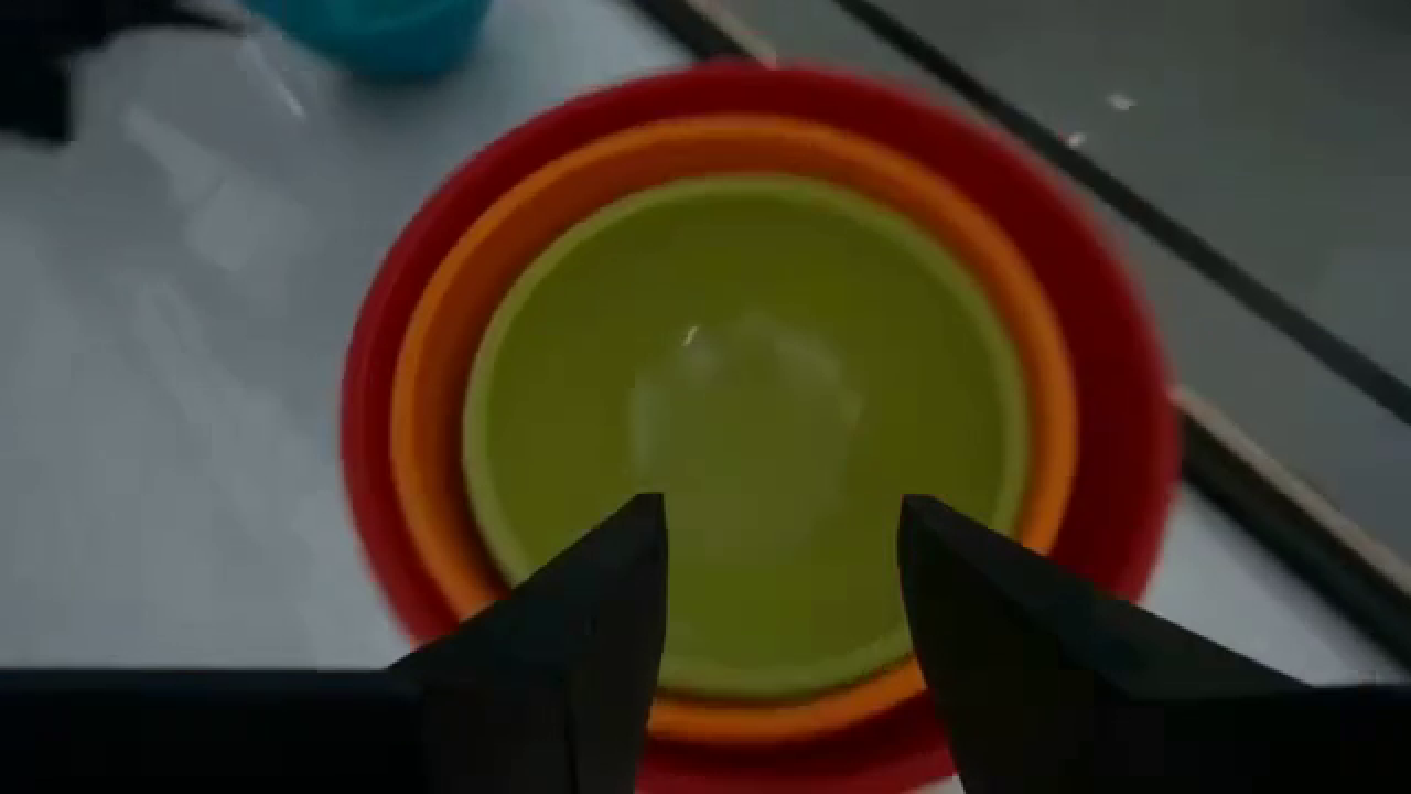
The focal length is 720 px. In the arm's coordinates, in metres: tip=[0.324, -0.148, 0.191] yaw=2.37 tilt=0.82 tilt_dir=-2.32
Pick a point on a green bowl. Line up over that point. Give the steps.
Green bowl: at (750, 398)
Where the gripper would land: (746, 668)
Error right in the image ≈ 0.002 m
Error up in the image ≈ 0.100 m
Image right, in the arm's axes = (cos(yaw), sin(yaw)) = (cos(2.37), sin(2.37)) = (-0.717, 0.697)
Image up, in the arm's axes = (-sin(yaw), cos(yaw)) = (-0.697, -0.717)
Move = error right × image right + error up × image up = 0.002 × (-0.717, 0.697) + 0.100 × (-0.697, -0.717) = (-0.071, -0.070) m
Target = tip + move = (0.324, -0.148) + (-0.071, -0.070) = (0.253, -0.218) m
Distance to move = √((-0.071)² + (-0.070)²) = 0.100 m
Already lined up (within 0.02 m)? 0.100 ≥ 0.02, so no
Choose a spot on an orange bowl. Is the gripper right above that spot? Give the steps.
Orange bowl: at (435, 420)
Where the gripper would land: (746, 668)
Error right in the image ≈ -0.106 m
Error up in the image ≈ 0.069 m
Image right, in the arm's axes = (cos(yaw), sin(yaw)) = (cos(2.37), sin(2.37)) = (-0.717, 0.697)
Image up, in the arm's axes = (-sin(yaw), cos(yaw)) = (-0.697, -0.717)
Move = error right × image right + error up × image up = -0.106 × (-0.717, 0.697) + 0.069 × (-0.697, -0.717) = (0.028, -0.123) m
Target = tip + move = (0.324, -0.148) + (0.028, -0.123) = (0.352, -0.271) m
Distance to move = √(0.028² + (-0.123)²) = 0.126 m
Lined up (within 0.02 m)? 0.126 ≥ 0.02, so no
